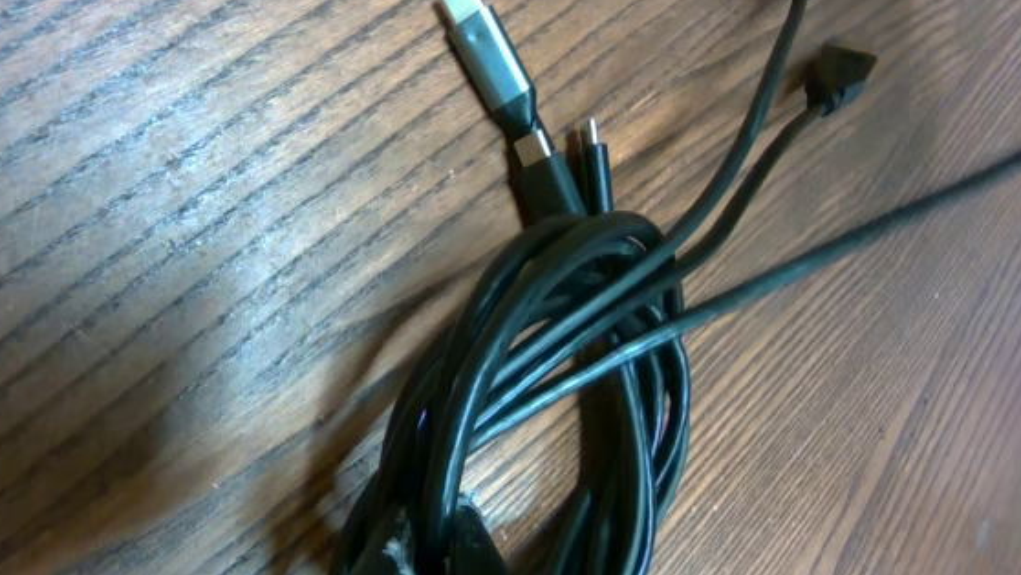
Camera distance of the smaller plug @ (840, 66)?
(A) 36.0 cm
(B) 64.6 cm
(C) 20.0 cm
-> C
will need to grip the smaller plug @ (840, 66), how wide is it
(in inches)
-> 0.7 in
